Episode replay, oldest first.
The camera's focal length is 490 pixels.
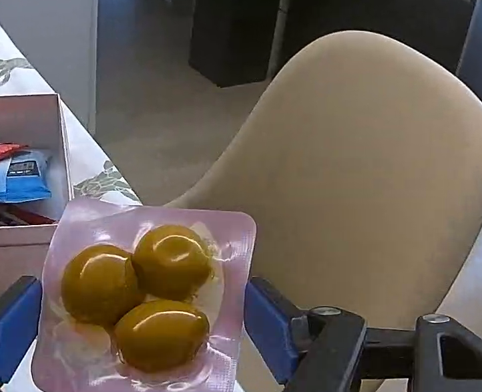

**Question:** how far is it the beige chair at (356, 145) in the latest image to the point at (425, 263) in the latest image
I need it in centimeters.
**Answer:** Around 17.7 cm.

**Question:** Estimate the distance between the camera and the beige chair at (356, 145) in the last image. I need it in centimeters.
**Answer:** Around 62.1 cm.

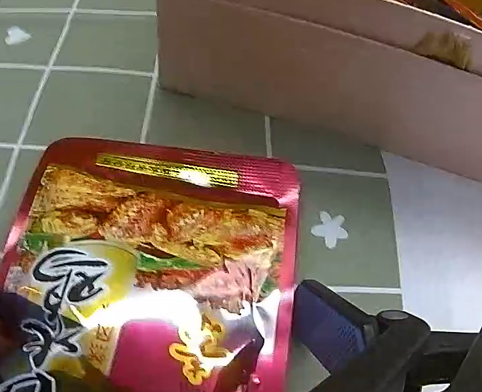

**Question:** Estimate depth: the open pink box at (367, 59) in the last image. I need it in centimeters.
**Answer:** Around 17.2 cm.

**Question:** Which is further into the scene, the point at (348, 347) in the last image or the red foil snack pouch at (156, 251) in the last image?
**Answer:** The red foil snack pouch at (156, 251) in the last image.

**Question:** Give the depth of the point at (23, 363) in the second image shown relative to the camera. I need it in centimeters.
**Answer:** Around 11.6 cm.

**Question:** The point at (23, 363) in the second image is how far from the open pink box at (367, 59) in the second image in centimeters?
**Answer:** Around 14.9 cm.

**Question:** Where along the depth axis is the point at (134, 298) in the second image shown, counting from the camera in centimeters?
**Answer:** Around 12.7 cm.

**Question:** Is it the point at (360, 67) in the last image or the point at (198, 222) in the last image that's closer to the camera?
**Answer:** The point at (198, 222) in the last image.

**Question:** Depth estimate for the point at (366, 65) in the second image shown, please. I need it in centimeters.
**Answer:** Around 17.4 cm.

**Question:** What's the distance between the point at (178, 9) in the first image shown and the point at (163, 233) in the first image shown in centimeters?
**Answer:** Around 336.1 cm.

